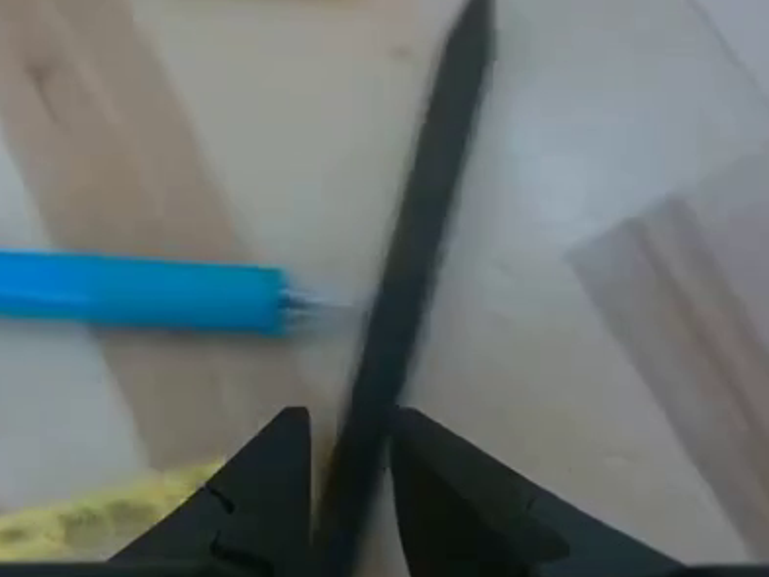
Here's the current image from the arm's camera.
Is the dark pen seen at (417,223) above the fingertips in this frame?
Yes

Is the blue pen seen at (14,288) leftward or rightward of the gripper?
Left

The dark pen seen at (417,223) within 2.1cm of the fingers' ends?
No

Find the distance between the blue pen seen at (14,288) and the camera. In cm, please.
12.8cm

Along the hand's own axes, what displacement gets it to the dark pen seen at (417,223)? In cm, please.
Right: 1.3cm, up: 3.1cm and forward: 2.5cm

